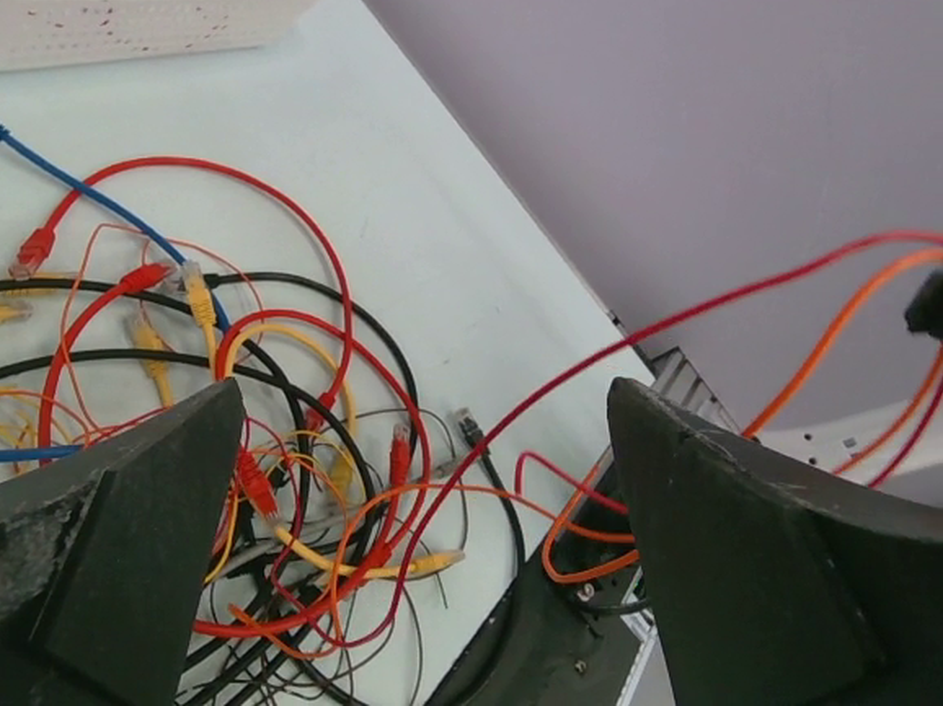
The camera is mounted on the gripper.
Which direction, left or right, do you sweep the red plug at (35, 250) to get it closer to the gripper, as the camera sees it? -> Right
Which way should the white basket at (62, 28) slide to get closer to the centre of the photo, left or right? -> Right
